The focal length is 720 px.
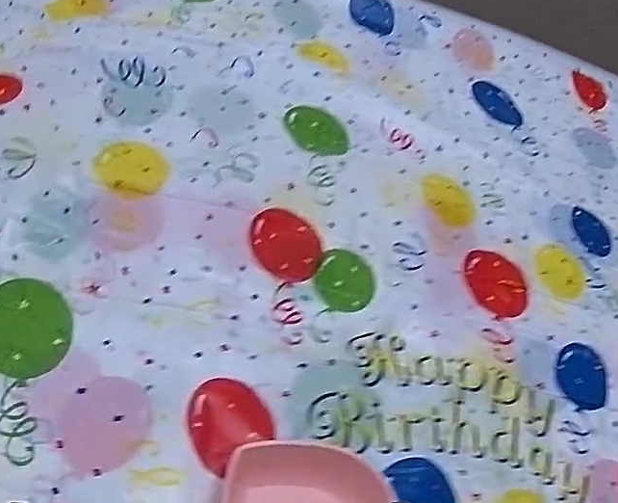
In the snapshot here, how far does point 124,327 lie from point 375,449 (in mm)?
126

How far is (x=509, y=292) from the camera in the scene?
407mm

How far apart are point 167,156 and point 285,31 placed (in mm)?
181

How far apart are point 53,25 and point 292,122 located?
0.575 feet

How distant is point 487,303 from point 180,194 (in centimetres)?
17.8

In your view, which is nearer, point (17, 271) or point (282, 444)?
point (282, 444)

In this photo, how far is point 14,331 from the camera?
0.30 m

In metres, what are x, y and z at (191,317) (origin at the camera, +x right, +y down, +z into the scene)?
(-0.054, 0.030, 0.328)

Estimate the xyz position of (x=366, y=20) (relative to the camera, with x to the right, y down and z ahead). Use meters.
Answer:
(0.050, -0.187, 0.564)

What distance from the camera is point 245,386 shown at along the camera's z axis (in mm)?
312

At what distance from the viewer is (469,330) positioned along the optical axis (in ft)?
1.24

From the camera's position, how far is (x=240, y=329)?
33.2cm

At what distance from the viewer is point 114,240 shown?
0.34 metres

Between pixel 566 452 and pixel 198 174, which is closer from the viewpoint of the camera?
pixel 566 452

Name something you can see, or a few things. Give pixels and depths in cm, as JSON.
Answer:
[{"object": "balloon tablecloth", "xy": [123, 184], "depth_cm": 37.1}]

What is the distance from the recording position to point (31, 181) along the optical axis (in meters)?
0.35

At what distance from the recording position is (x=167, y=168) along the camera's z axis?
1.278 ft
